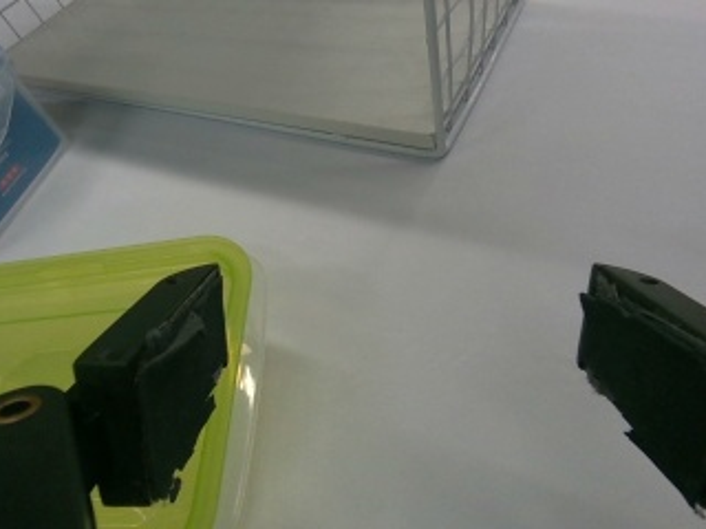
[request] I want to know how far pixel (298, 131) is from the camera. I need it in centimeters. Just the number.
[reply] 27.4
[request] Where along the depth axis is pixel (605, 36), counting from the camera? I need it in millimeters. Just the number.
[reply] 273
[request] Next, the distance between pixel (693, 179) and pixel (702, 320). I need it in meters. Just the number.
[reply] 0.172
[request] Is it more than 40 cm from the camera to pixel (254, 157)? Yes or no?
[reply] no
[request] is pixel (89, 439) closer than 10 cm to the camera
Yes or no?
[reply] yes
